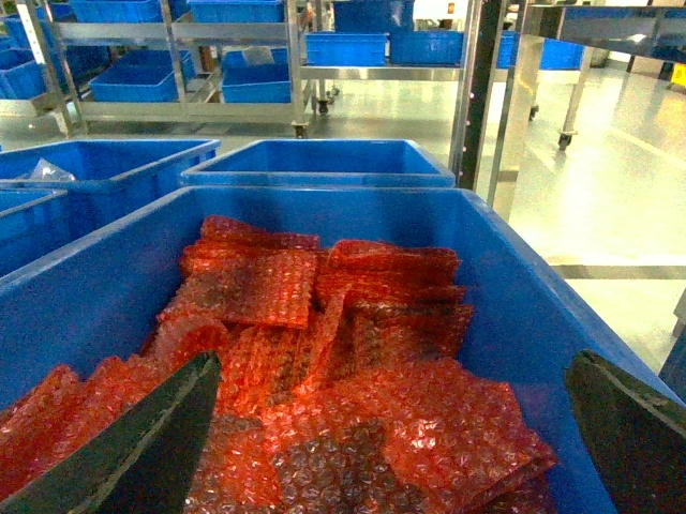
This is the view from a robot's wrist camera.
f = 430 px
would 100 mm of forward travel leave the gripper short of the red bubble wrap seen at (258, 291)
yes
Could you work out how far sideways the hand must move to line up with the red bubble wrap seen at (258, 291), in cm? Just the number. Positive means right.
-9.8
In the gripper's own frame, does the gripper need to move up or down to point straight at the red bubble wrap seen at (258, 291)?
down
